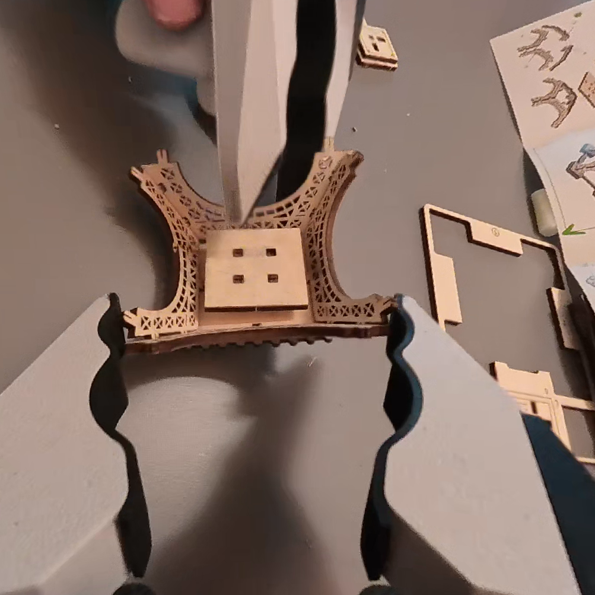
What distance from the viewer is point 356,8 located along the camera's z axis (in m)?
0.192

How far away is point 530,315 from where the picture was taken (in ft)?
0.806

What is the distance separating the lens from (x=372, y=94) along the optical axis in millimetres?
266

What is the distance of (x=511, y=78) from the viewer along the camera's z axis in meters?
0.331

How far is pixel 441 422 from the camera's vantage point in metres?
0.087

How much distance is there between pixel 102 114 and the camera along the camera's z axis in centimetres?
18.2

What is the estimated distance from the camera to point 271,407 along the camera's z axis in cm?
16.2

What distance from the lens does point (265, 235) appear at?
0.159 m

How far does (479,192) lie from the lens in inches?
10.68
